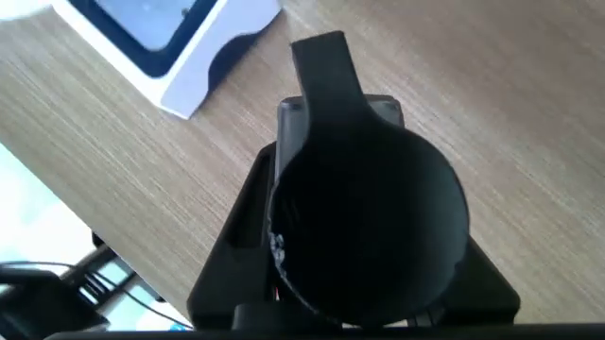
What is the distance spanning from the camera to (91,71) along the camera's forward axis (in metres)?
0.228

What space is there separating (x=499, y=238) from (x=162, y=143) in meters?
0.247

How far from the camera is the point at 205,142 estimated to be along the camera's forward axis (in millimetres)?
223

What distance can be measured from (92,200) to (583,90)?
1.157ft

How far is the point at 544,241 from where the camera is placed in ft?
0.676

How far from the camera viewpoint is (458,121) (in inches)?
8.18

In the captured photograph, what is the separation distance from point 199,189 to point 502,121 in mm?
214

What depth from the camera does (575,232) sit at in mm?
204

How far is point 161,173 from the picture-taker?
22.7 cm

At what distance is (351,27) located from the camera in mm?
212

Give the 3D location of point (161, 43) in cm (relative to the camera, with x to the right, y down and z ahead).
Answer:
(-7.6, -6.7, 16.5)

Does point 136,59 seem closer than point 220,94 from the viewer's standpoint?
Yes

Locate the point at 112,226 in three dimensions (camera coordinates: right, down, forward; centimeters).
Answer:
(-14.4, 4.4, 23.1)

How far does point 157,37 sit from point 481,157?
0.213 m

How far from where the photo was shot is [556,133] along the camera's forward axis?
203 mm

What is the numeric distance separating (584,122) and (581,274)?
0.101 m

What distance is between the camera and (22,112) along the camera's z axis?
0.235m

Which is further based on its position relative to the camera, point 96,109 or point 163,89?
point 96,109

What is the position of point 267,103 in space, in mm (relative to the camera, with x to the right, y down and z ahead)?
(-25, -46, 218)
